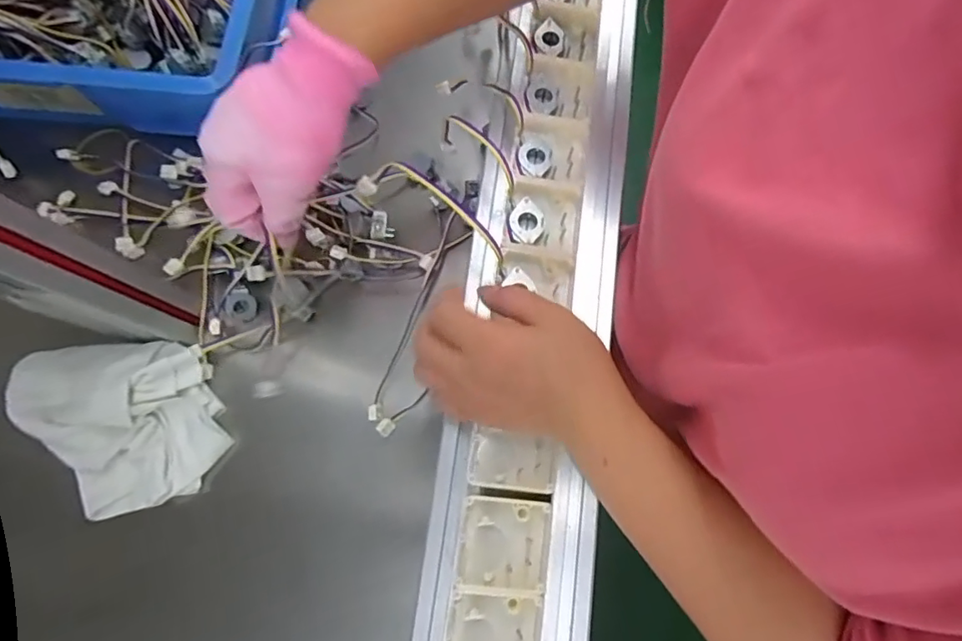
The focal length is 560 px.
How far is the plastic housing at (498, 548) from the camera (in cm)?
32.8
